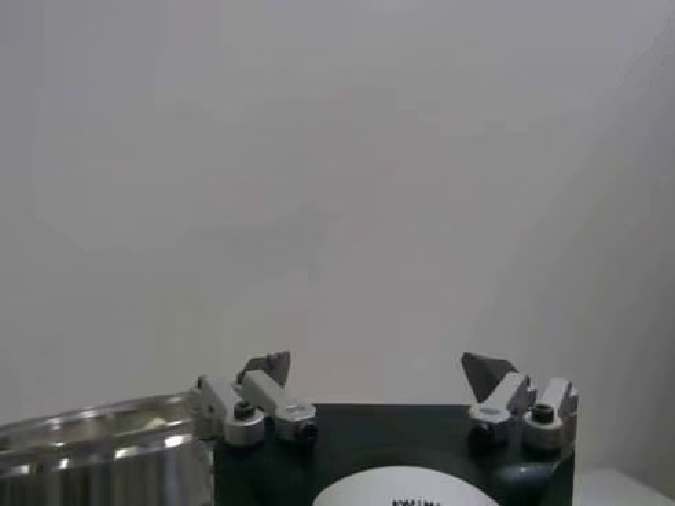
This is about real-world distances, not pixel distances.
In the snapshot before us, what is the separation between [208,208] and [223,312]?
0.608 feet

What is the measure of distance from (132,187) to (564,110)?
798mm

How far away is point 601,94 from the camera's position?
0.821m

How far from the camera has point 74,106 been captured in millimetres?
829

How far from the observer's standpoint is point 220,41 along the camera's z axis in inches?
33.10

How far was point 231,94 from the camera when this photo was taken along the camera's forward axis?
82.7 centimetres

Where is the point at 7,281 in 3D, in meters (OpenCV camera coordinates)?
(-0.564, 0.048, 0.790)

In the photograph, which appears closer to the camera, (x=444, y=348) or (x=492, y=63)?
(x=444, y=348)

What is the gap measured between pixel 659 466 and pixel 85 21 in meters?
1.283

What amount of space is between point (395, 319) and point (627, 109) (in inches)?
23.26

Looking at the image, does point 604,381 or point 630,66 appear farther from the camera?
point 630,66

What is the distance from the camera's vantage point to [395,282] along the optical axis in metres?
0.774

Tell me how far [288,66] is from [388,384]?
0.595 metres

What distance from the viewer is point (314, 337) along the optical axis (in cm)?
76.5

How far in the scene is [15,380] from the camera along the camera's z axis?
76.4cm

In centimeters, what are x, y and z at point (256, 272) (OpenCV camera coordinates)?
(-13.8, 3.4, 78.3)

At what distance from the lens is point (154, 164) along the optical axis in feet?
2.674

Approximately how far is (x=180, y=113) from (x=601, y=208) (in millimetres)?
779

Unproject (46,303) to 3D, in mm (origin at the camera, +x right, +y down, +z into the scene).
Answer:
(-495, 85, 783)

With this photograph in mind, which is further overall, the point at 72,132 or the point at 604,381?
the point at 72,132

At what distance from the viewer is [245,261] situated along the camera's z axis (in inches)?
30.97
